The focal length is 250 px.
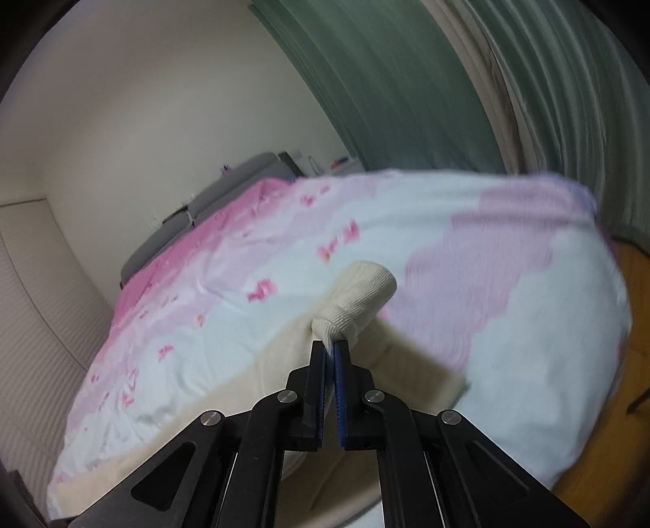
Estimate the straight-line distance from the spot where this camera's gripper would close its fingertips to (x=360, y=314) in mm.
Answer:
24

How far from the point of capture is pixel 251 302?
42.8 centimetres

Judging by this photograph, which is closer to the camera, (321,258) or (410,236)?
(410,236)

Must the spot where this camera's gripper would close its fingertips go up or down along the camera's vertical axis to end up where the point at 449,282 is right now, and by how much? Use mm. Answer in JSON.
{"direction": "up", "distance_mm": 33}

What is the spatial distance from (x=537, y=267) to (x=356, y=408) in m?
0.242

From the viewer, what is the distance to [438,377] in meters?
0.178

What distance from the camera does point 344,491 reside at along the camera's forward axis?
140 mm

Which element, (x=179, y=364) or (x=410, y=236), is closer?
(x=410, y=236)

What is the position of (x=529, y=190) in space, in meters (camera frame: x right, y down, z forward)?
(0.275, -0.121, 0.244)

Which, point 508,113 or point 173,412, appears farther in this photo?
point 508,113

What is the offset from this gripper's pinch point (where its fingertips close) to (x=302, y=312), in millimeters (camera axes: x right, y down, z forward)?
(-36, 8, 202)

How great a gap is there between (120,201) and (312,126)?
206.0 cm

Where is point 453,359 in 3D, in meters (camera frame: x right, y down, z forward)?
(0.108, 0.070, 0.190)

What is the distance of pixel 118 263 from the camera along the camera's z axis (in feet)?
6.190

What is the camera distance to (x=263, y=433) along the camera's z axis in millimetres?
62

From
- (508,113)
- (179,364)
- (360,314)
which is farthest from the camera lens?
(508,113)

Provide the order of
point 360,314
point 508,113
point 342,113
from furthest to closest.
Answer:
point 342,113 → point 508,113 → point 360,314

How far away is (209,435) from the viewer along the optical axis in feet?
0.194

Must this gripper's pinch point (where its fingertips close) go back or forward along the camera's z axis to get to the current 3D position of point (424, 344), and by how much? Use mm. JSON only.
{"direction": "forward", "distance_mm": 87}

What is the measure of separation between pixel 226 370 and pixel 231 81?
2581 mm

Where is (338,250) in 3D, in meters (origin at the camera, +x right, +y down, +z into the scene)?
(0.015, -0.045, 0.400)

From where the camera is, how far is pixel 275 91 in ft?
6.163

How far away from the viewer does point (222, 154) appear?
77.42 inches

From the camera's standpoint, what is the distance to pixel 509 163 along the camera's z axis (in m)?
0.863

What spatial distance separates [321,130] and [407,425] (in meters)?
2.582

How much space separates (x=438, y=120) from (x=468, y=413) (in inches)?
58.27

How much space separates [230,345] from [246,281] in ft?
0.570
